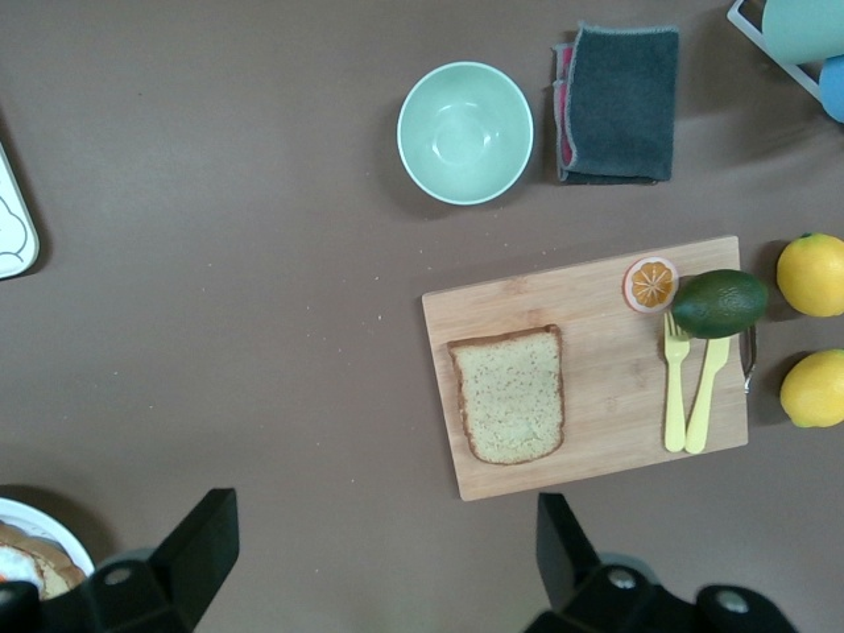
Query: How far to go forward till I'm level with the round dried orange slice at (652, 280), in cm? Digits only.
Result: 35.8
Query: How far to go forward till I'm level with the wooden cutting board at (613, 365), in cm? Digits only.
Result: 37.3
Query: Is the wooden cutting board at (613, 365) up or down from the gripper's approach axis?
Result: down
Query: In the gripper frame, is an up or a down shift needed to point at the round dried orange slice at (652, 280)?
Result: up
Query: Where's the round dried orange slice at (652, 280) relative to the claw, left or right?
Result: right
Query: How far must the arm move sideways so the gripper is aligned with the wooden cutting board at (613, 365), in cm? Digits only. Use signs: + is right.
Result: +21.4
